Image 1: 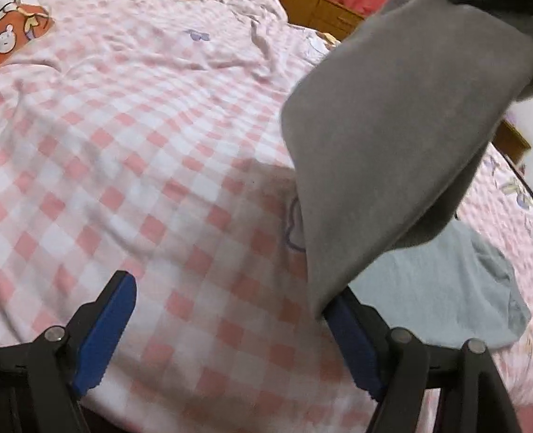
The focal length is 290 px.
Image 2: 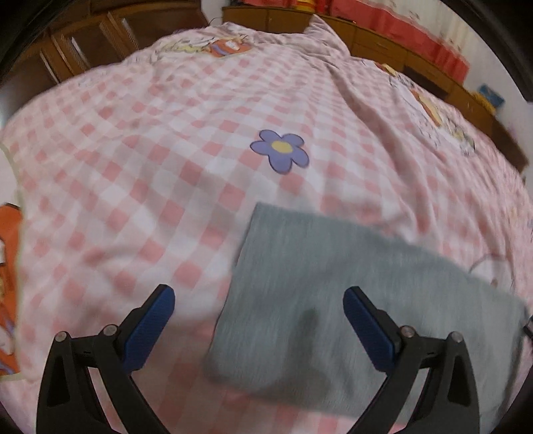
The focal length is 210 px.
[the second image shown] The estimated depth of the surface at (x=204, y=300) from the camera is 12.3 centimeters.
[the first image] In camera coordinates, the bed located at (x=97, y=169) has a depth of 18.5 centimeters.
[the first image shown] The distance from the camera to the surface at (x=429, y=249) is 26.9 centimeters.
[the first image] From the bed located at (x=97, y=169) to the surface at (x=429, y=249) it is 31.8 centimeters.
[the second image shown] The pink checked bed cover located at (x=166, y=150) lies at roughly 15.4 centimeters from the camera.
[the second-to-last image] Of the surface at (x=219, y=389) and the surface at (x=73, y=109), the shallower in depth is the surface at (x=219, y=389).
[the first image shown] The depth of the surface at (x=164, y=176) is 20.5 centimeters.
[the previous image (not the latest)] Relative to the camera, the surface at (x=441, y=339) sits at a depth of 21.6 centimeters.
